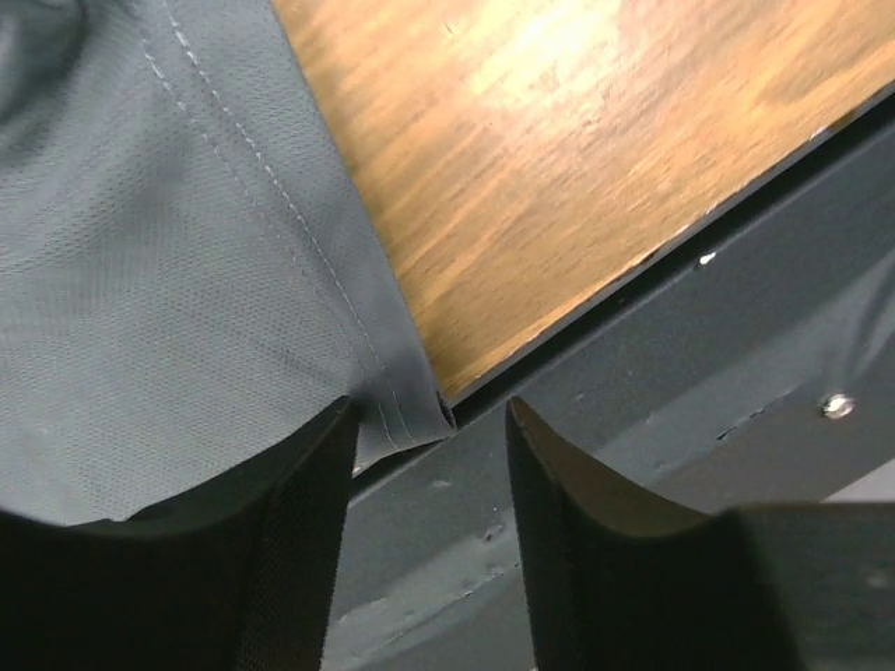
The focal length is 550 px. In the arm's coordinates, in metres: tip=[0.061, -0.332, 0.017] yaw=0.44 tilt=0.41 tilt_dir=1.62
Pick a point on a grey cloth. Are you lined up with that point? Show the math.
Grey cloth: at (200, 292)
Where the gripper would land: (426, 405)
Offset right in the picture ≈ -0.052 m
Offset up in the picture ≈ 0.037 m
Picture right, in the arm's axes = (cos(yaw), sin(yaw)) = (cos(0.44), sin(0.44)) = (0.905, 0.426)
Picture up, in the arm's axes = (-sin(yaw), cos(yaw)) = (-0.426, 0.905)
Move = offset right * picture right + offset up * picture up = -0.052 * (0.905, 0.426) + 0.037 * (-0.426, 0.905) = (-0.063, 0.011) m
Goal = tip + move = (0.061, -0.332) + (-0.063, 0.011) = (-0.002, -0.321) m
Distance to move = sqrt((-0.063)^2 + 0.011^2) = 0.064 m
Lined up (within 0.02 m)? 0.064 >= 0.02, so no
